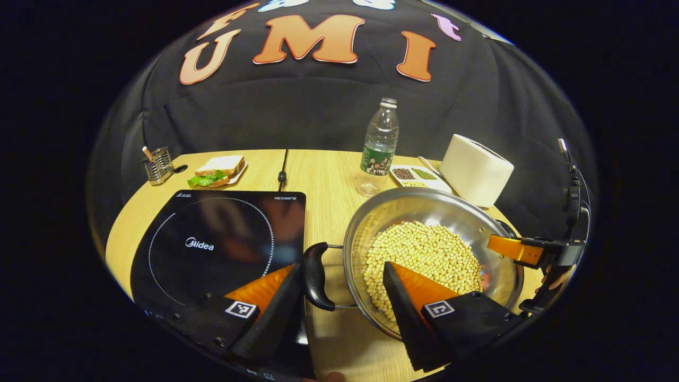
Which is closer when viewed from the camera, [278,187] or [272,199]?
[272,199]

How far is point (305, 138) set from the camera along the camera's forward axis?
0.559 m

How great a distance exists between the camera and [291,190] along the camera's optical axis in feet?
1.117

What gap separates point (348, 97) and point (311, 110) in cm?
13.1

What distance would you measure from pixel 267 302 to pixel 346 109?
569 millimetres

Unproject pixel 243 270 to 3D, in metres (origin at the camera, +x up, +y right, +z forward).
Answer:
(-0.091, -0.098, 0.137)

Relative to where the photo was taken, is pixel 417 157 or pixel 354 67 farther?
pixel 417 157

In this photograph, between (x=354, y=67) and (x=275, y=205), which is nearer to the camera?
(x=275, y=205)

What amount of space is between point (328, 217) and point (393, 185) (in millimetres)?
181

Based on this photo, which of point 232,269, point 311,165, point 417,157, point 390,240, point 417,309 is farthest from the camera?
point 417,157

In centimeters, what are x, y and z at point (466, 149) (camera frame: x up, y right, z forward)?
(12.7, 33.1, 33.5)

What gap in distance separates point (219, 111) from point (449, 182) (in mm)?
812

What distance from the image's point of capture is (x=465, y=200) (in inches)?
9.18

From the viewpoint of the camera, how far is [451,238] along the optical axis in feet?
0.744

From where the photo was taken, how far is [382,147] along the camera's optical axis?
285mm

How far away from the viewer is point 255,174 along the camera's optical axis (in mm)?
390

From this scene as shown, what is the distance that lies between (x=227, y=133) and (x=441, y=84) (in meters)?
0.788

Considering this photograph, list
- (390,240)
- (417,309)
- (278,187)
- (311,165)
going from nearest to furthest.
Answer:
(417,309), (390,240), (278,187), (311,165)

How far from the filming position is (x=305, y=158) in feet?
1.606

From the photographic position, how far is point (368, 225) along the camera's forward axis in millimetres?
206

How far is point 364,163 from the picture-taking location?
1.038 feet

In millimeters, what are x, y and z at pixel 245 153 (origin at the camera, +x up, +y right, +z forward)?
(154, -321, 510)

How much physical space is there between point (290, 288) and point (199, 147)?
2.453ft
